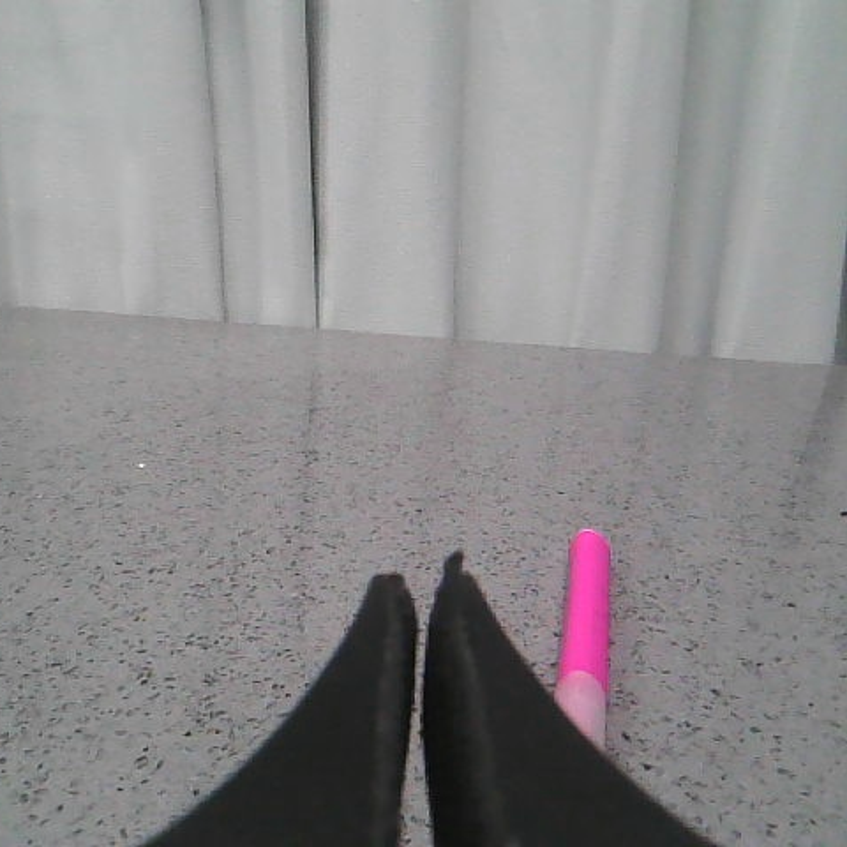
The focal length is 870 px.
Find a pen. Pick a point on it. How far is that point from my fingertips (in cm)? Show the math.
Where the fingertips would meet: at (423, 635), depth ≈ 11.6 cm
Pen: at (584, 662), depth ≈ 26.7 cm
Forward = object depth - fingertip depth = 26.7 - 11.6 = 15.1 cm
Right of the fingertips ≈ 4.9 cm
Down from the fingertips ≈ 5.1 cm
Distance = √(forward² + right² + down²) = √(15.1² + 4.9² + 5.1²) = 16.7 cm
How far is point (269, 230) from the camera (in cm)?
64.7
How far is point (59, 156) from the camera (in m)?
0.644
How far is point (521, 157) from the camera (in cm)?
64.1
